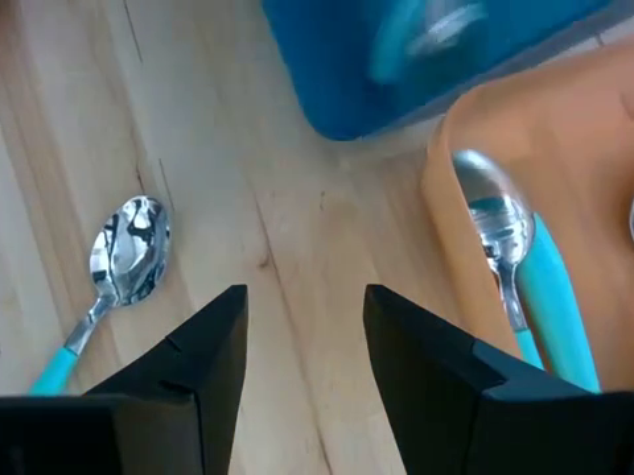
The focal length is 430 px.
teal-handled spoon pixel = (126, 257)
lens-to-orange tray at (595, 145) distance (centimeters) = 20.7
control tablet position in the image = not found
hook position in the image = hook not found
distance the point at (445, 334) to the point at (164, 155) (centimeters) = 17.1
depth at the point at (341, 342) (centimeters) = 20.4
